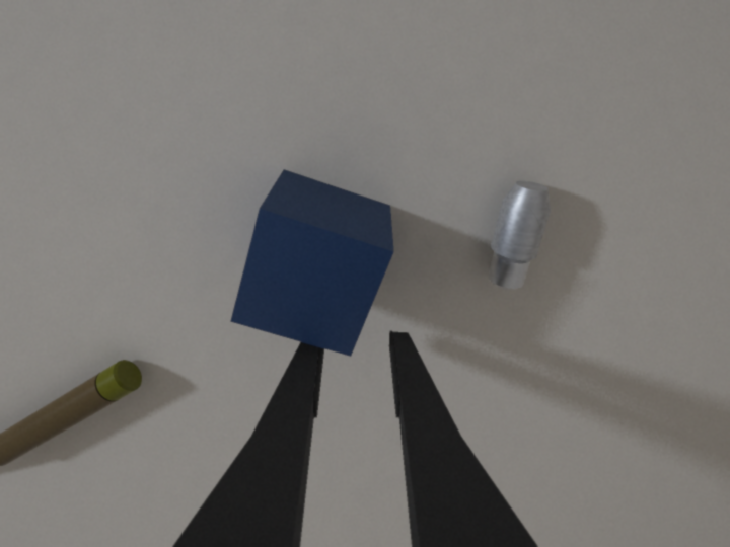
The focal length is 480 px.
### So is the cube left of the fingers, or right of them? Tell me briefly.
The cube? left.

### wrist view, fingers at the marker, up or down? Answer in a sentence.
Move the hand down.

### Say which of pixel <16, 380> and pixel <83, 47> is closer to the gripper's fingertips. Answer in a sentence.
Pixel <83, 47> is the nearer one.

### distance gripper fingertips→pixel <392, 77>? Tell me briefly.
About 8.9 cm.

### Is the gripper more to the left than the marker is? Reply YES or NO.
NO

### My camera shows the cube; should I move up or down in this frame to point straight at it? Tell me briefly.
Needs to go up.

